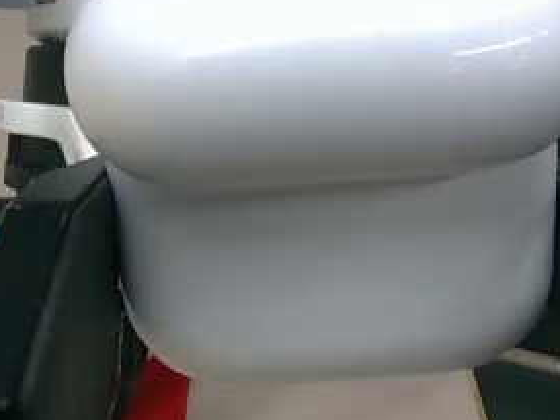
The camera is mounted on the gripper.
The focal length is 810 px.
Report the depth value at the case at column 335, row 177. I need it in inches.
3.1 inches

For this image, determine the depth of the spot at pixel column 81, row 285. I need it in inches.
3.0 inches

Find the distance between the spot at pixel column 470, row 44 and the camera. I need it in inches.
2.8 inches

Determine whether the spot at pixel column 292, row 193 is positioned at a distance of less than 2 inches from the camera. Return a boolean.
false

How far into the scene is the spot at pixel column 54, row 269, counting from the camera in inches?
2.8 inches

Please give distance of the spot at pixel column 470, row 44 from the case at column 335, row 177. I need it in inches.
0.7 inches

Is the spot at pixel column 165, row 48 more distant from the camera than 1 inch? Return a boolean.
true

